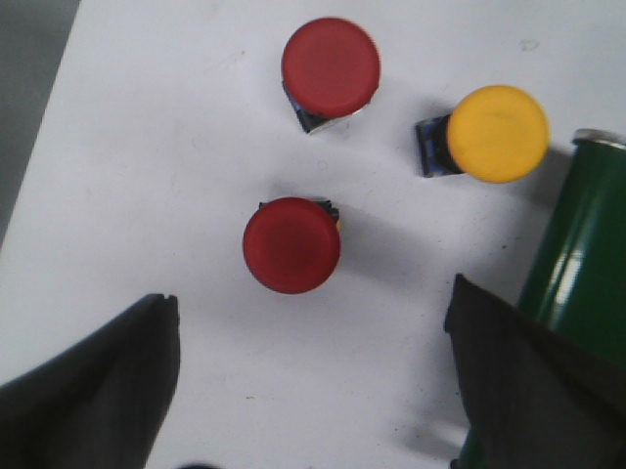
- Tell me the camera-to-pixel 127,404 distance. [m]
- Approx. 0.087m
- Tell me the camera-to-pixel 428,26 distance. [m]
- Approx. 0.257m
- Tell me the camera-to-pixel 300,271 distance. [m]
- Approx. 0.188m
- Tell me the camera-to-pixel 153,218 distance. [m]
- Approx. 0.262m
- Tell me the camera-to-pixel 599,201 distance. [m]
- Approx. 0.191m
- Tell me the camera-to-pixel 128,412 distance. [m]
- Approx. 0.087m
